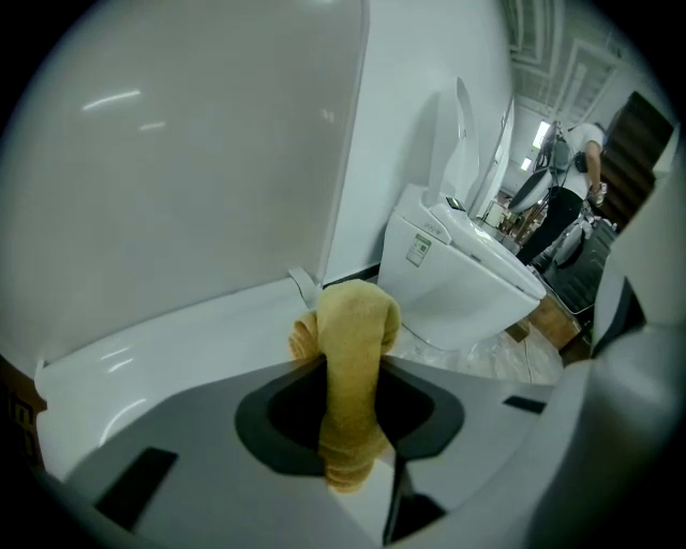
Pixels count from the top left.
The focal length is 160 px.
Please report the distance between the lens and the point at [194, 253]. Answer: The depth is 3.0 inches.
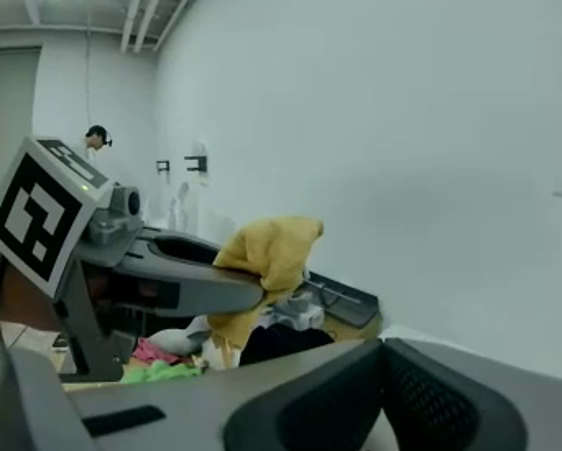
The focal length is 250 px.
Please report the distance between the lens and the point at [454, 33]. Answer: The depth is 14.1 inches.
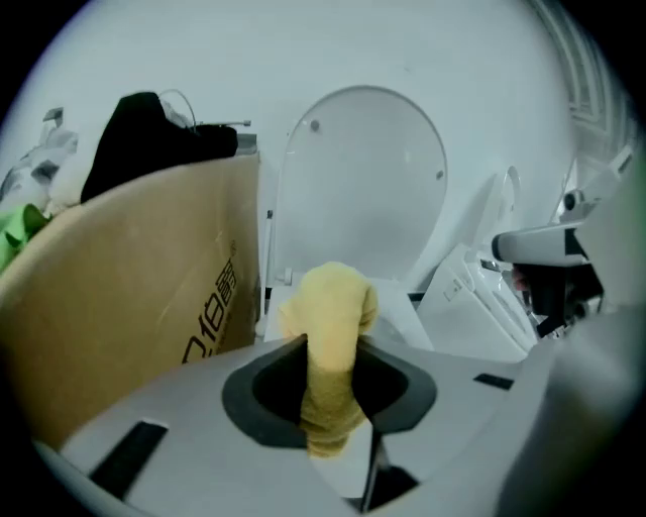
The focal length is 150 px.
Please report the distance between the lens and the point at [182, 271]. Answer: The depth is 5.7 inches.
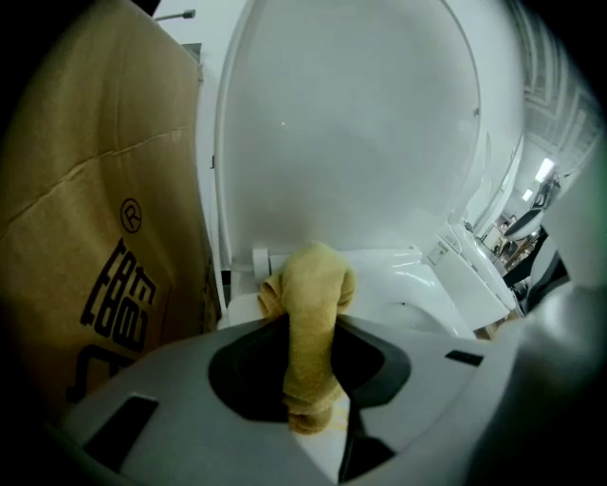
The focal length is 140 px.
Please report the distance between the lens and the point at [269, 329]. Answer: The depth is 2.9 inches.
